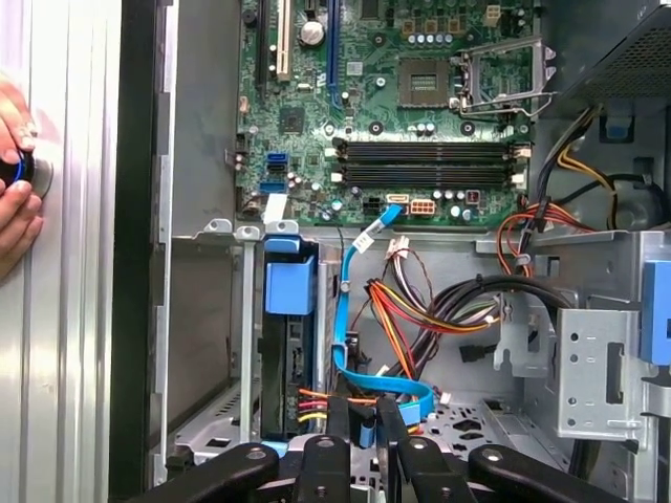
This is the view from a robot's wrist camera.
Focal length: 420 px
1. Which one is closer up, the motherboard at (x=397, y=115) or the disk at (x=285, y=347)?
the disk
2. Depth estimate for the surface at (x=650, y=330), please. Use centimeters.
18.0 cm
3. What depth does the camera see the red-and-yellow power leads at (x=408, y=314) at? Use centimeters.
28.1 cm
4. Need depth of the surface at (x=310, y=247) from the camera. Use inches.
8.6 in
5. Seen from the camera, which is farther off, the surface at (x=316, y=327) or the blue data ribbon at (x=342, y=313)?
the blue data ribbon at (x=342, y=313)
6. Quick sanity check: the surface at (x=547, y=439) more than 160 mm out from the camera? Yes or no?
yes
